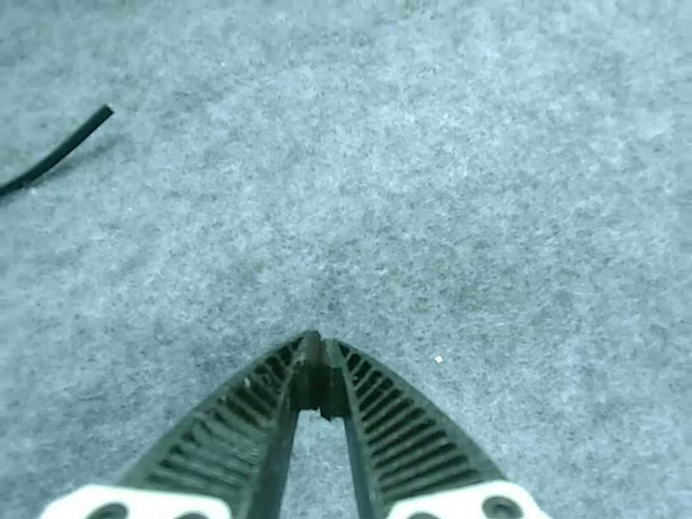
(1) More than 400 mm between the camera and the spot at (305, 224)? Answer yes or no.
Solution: No.
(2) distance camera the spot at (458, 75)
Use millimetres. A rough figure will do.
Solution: 188 mm.
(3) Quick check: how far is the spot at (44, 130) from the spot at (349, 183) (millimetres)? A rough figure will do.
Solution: 109 mm.
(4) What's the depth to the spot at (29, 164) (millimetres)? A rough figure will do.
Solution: 168 mm.
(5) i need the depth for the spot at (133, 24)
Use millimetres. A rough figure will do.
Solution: 190 mm.
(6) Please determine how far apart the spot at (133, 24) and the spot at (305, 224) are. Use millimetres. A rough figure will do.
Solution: 109 mm.
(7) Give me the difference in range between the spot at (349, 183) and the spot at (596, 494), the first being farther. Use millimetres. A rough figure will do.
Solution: 28 mm.
